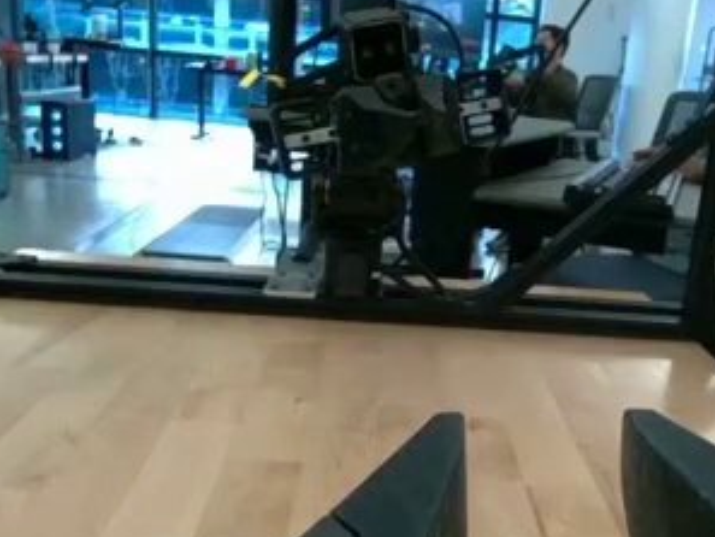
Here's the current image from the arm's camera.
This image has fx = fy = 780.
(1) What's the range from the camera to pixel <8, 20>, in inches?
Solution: About 194.4in
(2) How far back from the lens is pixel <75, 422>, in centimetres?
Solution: About 54.0cm
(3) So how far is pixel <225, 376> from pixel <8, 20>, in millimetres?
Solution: About 4965mm
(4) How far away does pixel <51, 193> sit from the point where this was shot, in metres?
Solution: About 4.577m
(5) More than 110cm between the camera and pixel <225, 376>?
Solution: No
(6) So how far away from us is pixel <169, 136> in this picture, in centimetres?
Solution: About 514.6cm
